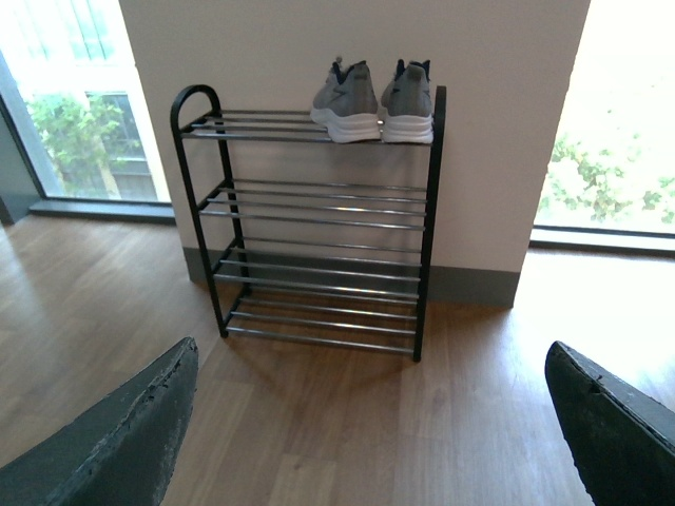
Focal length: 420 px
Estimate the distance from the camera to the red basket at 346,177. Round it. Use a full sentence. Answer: I can't tell, because I don't see any red basket.
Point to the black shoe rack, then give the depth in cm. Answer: 426,228, 80 centimetres
